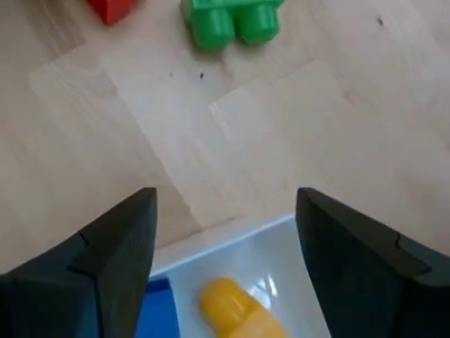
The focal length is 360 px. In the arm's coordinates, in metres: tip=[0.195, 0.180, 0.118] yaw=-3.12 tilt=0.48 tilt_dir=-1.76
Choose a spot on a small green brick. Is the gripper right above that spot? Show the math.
Small green brick: at (228, 3)
Where the gripper would land: (188, 188)
Error right in the picture: about 0.022 m
Error up in the picture: about 0.116 m
Picture right, in the arm's axes = (cos(yaw), sin(yaw)) = (cos(-3.12), sin(-3.12)) = (-1.000, -0.022)
Picture up, in the arm's axes = (-sin(yaw), cos(yaw)) = (0.022, -1.000)
Move = error right * picture right + error up * picture up = 0.022 * (-1.000, -0.022) + 0.116 * (0.022, -1.000) = (-0.019, -0.116) m
Goal = tip + move = (0.195, 0.180) + (-0.019, -0.116) = (0.176, 0.064) m
Distance to move = sqrt((-0.019)^2 + (-0.116)^2) = 0.118 m
Lined up (within 0.02 m)? 0.118 >= 0.02, so no
